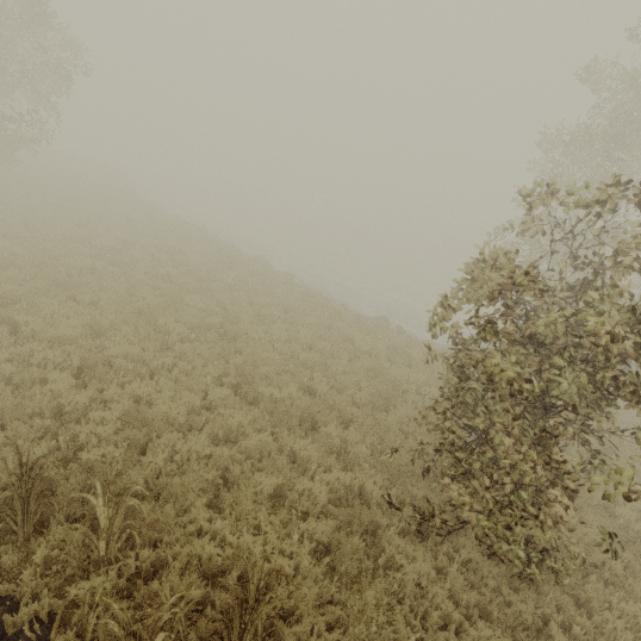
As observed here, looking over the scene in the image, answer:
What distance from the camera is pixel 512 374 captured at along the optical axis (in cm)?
424

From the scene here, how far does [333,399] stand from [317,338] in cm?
339

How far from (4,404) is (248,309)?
761 cm

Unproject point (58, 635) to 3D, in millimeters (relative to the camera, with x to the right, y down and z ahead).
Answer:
(-2667, 3199, 3905)

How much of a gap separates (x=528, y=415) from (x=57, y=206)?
2190cm

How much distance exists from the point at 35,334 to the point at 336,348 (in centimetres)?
782

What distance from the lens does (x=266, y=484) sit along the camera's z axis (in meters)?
6.72

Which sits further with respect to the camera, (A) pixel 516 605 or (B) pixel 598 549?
(B) pixel 598 549

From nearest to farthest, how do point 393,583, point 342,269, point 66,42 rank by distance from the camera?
point 393,583, point 66,42, point 342,269

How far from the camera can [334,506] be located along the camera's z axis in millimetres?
6691

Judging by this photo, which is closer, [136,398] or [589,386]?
[589,386]

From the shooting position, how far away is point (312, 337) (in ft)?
42.2

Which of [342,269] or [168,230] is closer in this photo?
[168,230]

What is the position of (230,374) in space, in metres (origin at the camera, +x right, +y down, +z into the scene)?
(-2.26, 1.34, 9.54)

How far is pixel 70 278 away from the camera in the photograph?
11.7 metres

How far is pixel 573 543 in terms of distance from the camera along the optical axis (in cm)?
747

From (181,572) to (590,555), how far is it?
6.96 m

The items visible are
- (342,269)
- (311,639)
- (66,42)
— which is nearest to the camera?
(311,639)

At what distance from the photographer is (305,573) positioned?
5.40m
